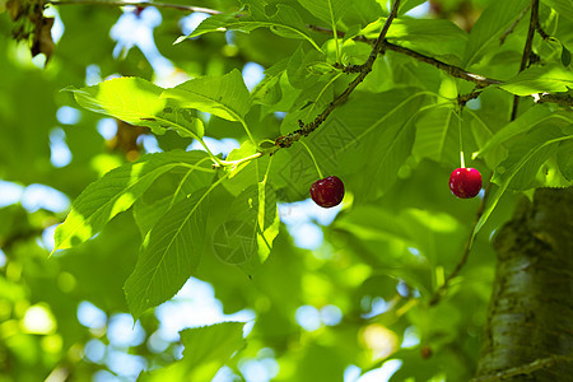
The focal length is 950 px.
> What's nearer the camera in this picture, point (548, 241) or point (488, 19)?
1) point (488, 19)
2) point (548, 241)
1
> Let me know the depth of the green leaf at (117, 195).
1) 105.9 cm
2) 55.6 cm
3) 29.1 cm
2
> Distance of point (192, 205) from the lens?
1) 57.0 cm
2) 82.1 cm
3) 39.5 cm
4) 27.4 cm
1
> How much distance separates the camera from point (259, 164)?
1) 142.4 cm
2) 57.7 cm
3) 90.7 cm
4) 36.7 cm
2
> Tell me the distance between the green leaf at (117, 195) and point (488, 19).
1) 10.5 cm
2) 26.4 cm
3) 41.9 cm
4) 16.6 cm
2
